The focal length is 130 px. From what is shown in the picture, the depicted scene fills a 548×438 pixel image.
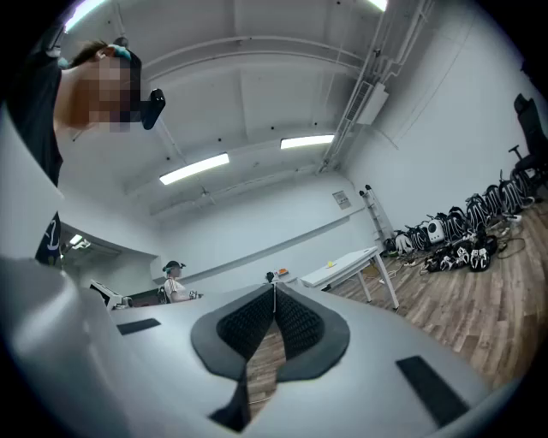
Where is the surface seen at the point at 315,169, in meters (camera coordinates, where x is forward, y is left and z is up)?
(3.753, -1.263, 1.524)

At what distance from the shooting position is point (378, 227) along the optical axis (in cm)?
318.4

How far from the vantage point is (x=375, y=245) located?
3.16m

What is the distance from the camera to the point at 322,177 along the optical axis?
3.79 meters

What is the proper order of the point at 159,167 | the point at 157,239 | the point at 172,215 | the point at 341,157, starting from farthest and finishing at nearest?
the point at 341,157 → the point at 172,215 → the point at 157,239 → the point at 159,167

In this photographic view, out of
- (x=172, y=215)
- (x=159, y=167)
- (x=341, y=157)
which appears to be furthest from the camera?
(x=341, y=157)

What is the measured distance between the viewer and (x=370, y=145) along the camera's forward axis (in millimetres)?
2652

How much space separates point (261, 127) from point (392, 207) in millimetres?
3703

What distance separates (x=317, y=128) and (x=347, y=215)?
2.43 m

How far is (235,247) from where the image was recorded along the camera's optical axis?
2894 mm

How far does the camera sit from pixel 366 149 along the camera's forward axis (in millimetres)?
2828

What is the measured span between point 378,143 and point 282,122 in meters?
2.40

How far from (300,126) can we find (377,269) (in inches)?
141.80

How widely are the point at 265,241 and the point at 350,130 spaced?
3.77 meters

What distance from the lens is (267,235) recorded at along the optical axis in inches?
119.67

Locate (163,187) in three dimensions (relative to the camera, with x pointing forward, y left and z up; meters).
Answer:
(2.365, 2.506, 0.711)

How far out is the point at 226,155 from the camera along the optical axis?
189.1 cm

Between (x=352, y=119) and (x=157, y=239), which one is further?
(x=157, y=239)

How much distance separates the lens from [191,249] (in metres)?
2.78

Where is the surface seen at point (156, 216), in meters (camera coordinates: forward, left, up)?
(2.652, 3.052, 0.080)

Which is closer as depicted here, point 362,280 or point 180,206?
point 362,280

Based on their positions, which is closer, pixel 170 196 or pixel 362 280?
pixel 362 280

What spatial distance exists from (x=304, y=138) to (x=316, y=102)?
3.153ft
